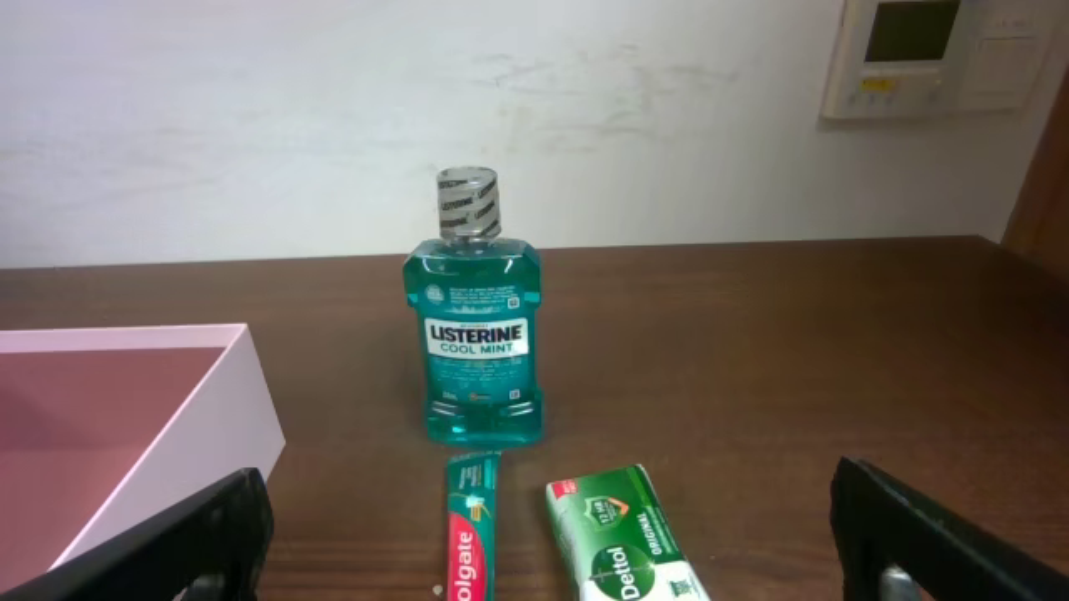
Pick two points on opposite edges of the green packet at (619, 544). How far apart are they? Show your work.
Actual size ≈ 5.2 cm
Endpoints: (568, 563), (669, 527)
Size in pixels = √((669 − 568)² + (563 − 527)²) = 107 px
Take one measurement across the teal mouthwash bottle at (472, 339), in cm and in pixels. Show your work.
Actual size ≈ 17.3 cm
Endpoints: (470, 167), (474, 444)
Size in pixels = √((474 − 470)² + (444 − 167)²) = 277 px
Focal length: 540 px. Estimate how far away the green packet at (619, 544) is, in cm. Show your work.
Depth = focal length × actual size ÷ size in pixels = 540 × 5.2 ÷ 107 = 26.2 cm
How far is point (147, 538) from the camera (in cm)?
6.7
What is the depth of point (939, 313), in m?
0.49
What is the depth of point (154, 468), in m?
0.23
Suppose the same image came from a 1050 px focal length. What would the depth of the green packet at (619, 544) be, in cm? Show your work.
Depth = focal length × actual size ÷ size in pixels = 1050 × 5.2 ÷ 107 = 51.0 cm
